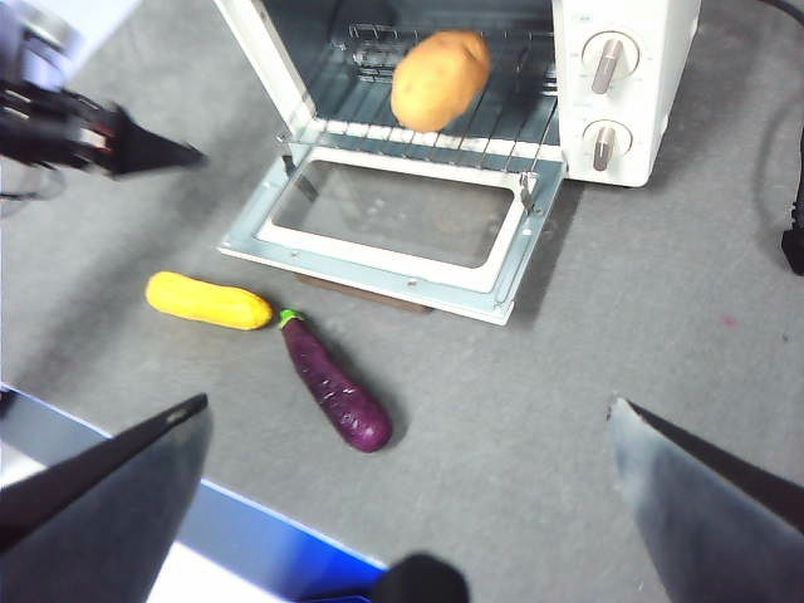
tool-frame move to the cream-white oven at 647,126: 0.173 m right, 0.040 m up and 0.320 m forward
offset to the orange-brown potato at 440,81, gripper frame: 0.023 m right, 0.071 m up and 0.355 m forward
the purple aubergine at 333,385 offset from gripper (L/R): 0.060 m left
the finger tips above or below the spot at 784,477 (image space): above
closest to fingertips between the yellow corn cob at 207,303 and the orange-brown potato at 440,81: the orange-brown potato
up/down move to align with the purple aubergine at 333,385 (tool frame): 0.149 m down
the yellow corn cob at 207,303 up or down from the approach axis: down
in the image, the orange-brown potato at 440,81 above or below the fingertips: above
